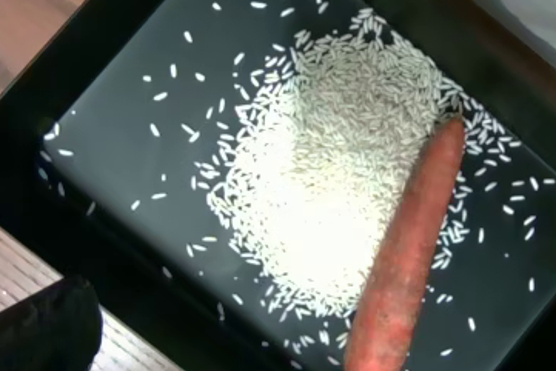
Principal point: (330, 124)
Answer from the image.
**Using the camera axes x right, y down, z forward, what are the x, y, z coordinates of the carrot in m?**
(0.025, 0.085, 0.224)

